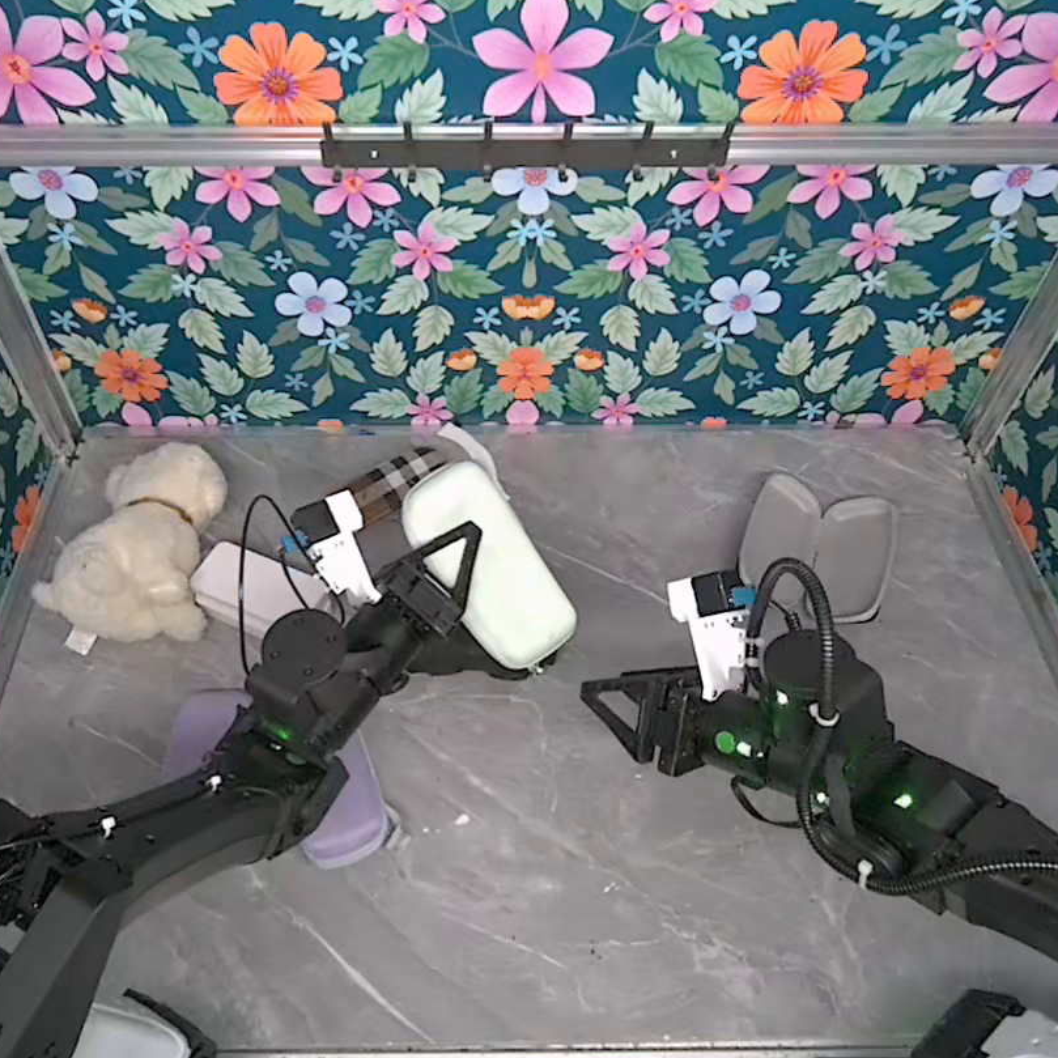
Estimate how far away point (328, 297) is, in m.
1.115
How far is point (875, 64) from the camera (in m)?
0.907
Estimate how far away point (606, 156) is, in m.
0.942
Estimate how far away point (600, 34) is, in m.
0.881
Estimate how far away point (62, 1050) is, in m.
0.461
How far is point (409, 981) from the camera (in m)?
0.824
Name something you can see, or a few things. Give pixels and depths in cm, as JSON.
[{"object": "white plush dog toy", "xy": [123, 570], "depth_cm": 98.1}, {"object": "black hook rail", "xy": [569, 153], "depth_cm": 94.3}]
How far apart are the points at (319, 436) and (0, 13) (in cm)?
56.4
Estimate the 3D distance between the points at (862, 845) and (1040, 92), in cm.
76.5
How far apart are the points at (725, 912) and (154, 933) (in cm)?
50.8
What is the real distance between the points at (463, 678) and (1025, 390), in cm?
78.4
